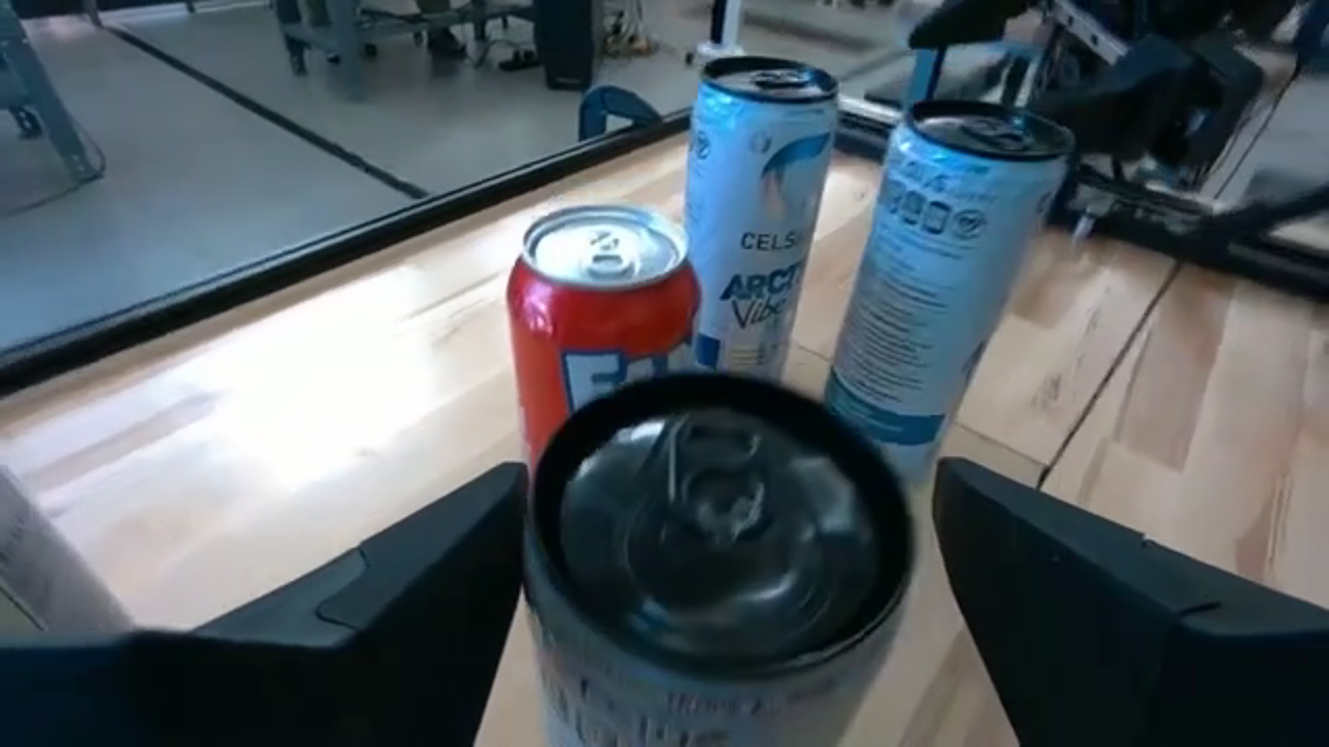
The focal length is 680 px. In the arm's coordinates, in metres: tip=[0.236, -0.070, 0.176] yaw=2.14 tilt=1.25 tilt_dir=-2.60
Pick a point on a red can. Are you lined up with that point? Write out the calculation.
Red can: pixel (603, 283)
Going straight down, the gripper lands at: (731, 495)
Offset right in the picture ≈ -0.029 m
Offset up in the picture ≈ 0.105 m
Picture right, in the arm's axes = (cos(yaw), sin(yaw)) = (cos(2.14), sin(2.14)) = (-0.539, 0.842)
Picture up, in the arm's axes = (-sin(yaw), cos(yaw)) = (-0.842, -0.539)
Move = offset right × picture right + offset up × picture up = -0.029 × (-0.539, 0.842) + 0.105 × (-0.842, -0.539) = (-0.073, -0.081) m
Goal = tip + move = (0.236, -0.070) + (-0.073, -0.081) = (0.163, -0.151) m
Distance to move = √((-0.073)² + (-0.081)²) = 0.109 m
Lined up (within 0.02 m)? 0.109 ≥ 0.02, so no
